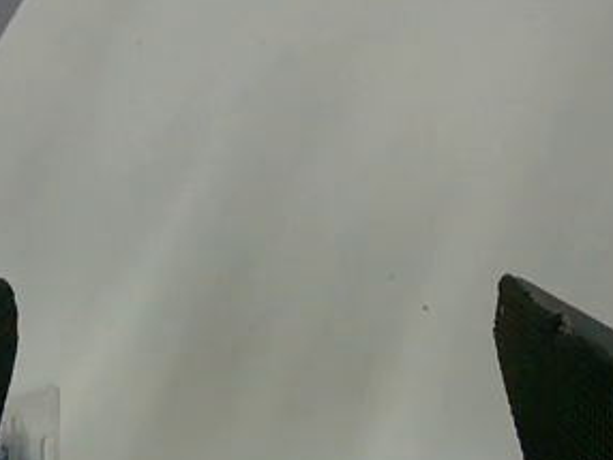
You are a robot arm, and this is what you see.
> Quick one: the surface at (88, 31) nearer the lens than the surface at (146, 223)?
No.
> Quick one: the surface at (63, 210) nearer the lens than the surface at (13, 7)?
Yes.
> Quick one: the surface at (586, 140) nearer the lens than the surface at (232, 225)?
Yes.
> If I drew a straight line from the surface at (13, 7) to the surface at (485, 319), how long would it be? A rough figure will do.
65 cm.
